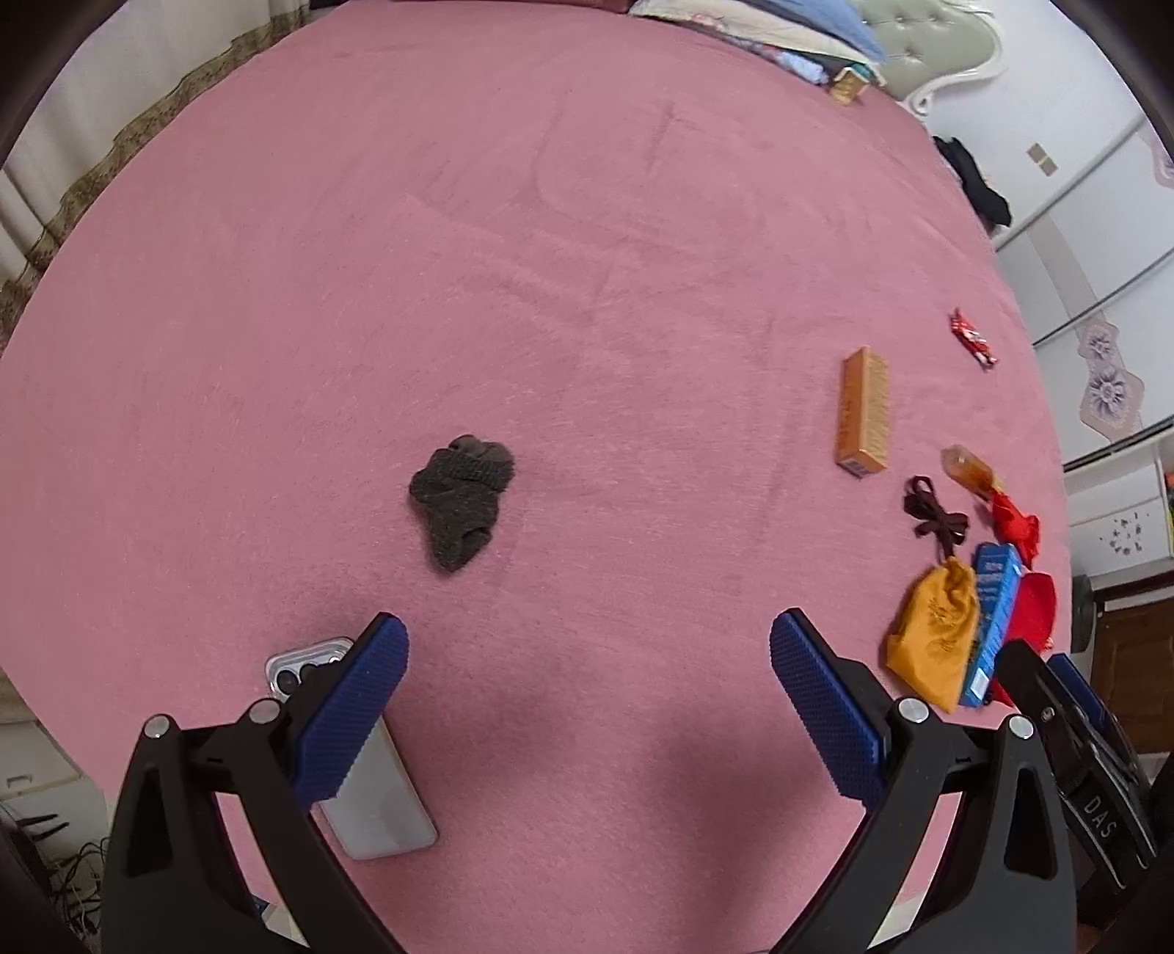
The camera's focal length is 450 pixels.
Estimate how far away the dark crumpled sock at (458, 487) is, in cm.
26.4
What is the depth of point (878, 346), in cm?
41.7
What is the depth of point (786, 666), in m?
0.103
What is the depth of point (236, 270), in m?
0.292
